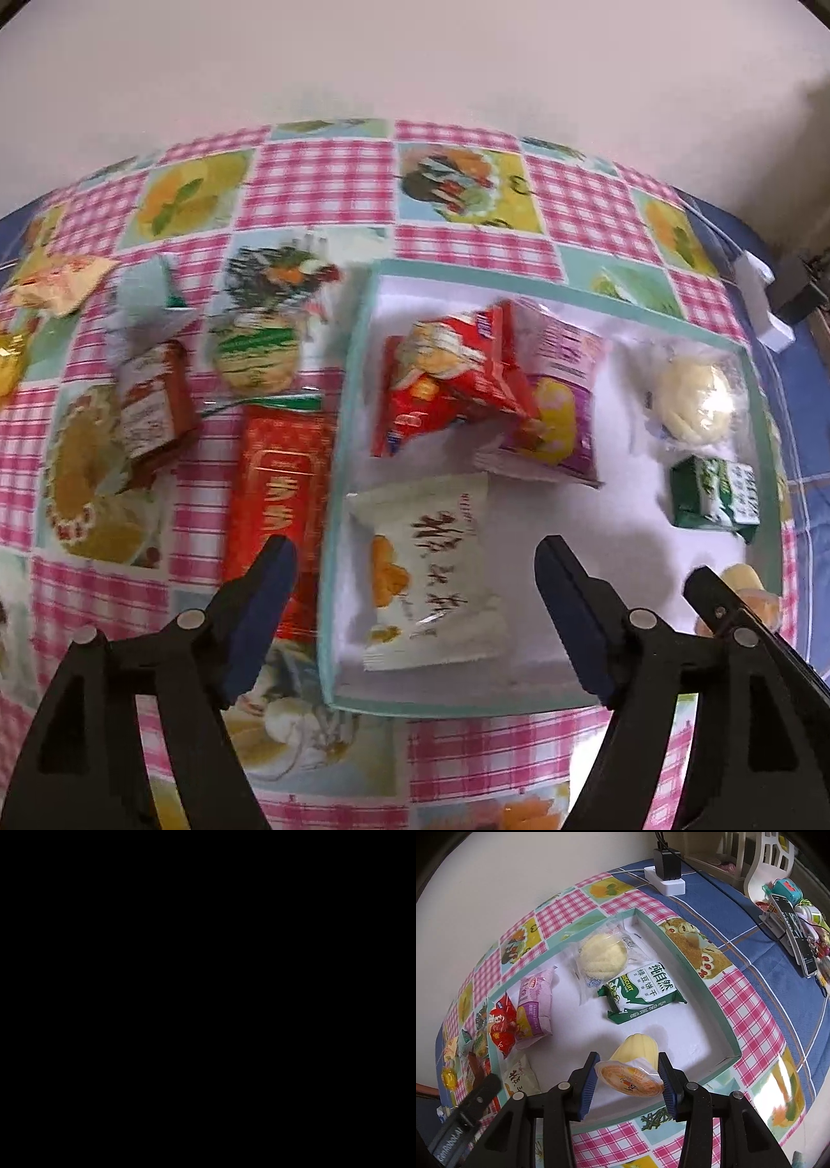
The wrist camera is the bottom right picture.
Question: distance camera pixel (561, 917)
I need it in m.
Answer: 0.267 m.

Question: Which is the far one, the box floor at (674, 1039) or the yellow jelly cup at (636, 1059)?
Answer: The box floor.

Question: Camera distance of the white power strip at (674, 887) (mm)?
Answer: 219 mm.

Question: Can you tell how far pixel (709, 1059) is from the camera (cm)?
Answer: 14.5 cm.

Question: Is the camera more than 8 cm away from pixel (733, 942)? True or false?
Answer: True.

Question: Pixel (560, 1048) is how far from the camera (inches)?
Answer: 7.0 in.

